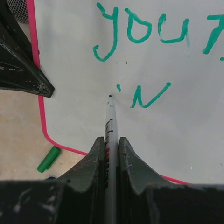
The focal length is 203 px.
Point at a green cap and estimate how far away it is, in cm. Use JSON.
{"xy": [48, 158], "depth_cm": 28.1}
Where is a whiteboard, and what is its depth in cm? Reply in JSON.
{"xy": [211, 140], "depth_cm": 20.5}
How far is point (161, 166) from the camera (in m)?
0.25
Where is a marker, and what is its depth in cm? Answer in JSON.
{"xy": [110, 119], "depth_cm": 16.5}
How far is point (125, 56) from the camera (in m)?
0.17
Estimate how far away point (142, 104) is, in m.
0.19
